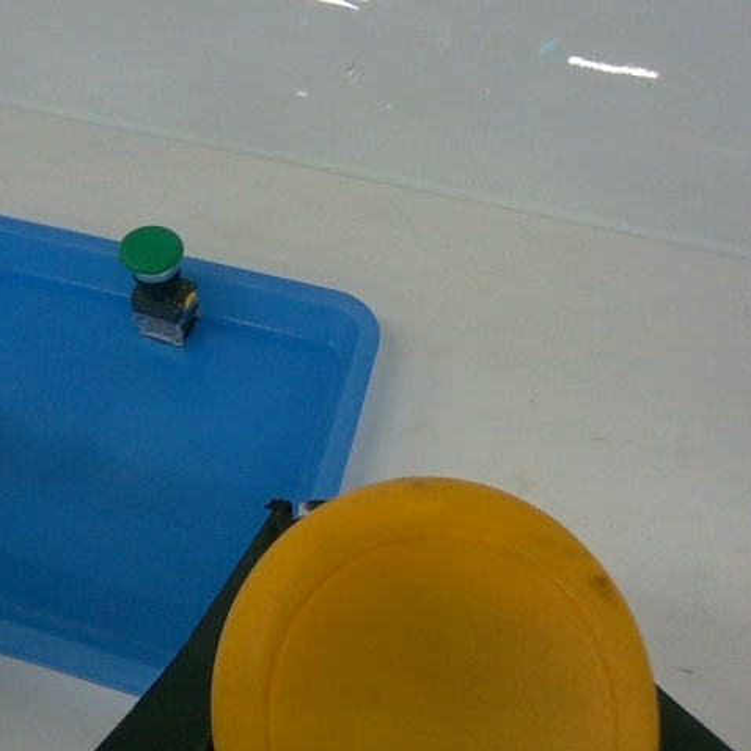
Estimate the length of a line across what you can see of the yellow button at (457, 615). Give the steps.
True span ≈ 4.4 cm
Endpoints: (228, 615), (633, 615)
Span in pixels = 633 − 228 = 405 px
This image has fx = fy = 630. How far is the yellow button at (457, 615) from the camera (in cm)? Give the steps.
Depth = focal length × true span ÷ span in pixels = 630 × 4.4 ÷ 405 = 6.8 cm
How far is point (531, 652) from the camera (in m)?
0.06
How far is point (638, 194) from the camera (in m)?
0.51
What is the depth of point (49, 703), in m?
0.30
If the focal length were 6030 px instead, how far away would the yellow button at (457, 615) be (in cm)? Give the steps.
Depth = focal length × true span ÷ span in pixels = 6030 × 4.4 ÷ 405 = 65.5 cm
